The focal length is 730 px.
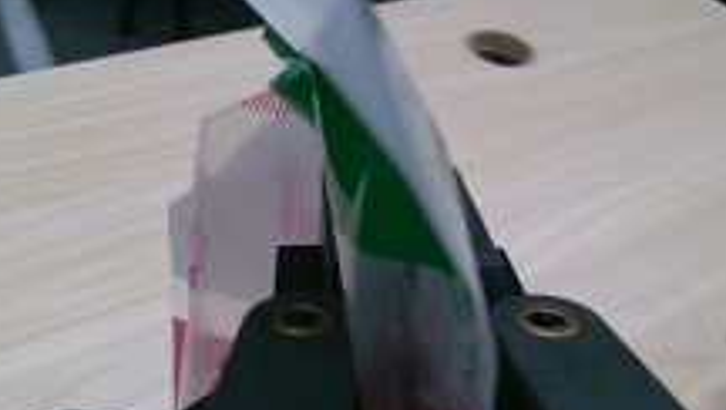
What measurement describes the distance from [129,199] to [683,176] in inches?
13.20

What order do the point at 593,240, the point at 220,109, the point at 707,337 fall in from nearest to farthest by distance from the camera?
1. the point at 707,337
2. the point at 593,240
3. the point at 220,109

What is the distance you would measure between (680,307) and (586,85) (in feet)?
0.653

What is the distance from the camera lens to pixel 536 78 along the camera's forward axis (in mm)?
524

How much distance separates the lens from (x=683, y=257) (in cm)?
41.2

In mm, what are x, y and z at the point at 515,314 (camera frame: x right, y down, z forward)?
(16, 11, 76)

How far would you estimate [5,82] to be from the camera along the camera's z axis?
433 millimetres

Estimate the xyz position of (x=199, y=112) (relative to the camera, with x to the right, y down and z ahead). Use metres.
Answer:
(-0.099, -0.056, 0.439)

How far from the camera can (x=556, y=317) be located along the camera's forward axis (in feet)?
0.252

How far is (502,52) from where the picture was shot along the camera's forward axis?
21.43 inches

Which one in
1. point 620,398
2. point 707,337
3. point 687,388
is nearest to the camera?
point 620,398

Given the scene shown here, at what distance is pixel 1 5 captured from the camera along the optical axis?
1529 millimetres

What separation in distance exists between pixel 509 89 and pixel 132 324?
0.306 m

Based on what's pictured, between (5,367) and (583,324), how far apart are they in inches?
11.35

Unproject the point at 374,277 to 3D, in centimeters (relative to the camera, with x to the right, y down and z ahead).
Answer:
(0.1, 0.7, 7.5)

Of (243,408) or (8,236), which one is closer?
(243,408)

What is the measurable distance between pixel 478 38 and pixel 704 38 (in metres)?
0.200

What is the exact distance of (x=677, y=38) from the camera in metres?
0.600

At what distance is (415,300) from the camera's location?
72 mm

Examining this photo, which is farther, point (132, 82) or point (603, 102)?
point (603, 102)

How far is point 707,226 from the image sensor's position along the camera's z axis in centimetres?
43.4

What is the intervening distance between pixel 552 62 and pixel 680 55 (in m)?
0.115
